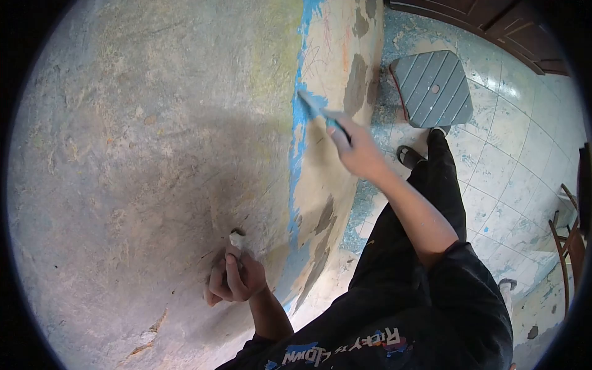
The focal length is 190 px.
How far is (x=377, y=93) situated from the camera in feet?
3.048

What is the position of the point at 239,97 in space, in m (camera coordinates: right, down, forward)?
(-0.073, -0.114, 0.220)

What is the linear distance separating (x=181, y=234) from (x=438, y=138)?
108.4 cm

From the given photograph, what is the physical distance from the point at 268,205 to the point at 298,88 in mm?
231

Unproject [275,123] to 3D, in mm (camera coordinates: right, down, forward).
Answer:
(-33, -102, 306)

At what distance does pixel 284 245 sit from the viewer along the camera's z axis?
19.82 inches

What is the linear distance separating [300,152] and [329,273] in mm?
1388

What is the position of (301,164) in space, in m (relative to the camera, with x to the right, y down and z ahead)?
(0.012, -0.046, 0.431)

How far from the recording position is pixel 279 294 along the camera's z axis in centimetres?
62.6

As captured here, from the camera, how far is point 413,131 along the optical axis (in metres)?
0.924

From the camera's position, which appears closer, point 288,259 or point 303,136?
point 303,136

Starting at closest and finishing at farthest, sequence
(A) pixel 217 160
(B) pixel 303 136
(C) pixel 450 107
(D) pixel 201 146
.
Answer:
1. (D) pixel 201 146
2. (A) pixel 217 160
3. (B) pixel 303 136
4. (C) pixel 450 107

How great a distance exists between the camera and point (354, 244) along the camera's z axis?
1.580 meters

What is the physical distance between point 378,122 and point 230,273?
1.101m

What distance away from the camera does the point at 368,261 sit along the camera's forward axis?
54.8 cm

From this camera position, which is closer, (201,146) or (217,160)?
(201,146)

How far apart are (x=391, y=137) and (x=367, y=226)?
744mm

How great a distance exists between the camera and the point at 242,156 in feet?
0.865

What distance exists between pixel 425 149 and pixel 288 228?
944mm

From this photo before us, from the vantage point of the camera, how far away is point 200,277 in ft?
0.826

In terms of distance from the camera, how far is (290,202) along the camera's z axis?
0.446 meters

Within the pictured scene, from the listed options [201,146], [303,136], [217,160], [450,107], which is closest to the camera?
[201,146]

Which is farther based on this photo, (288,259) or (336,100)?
(288,259)
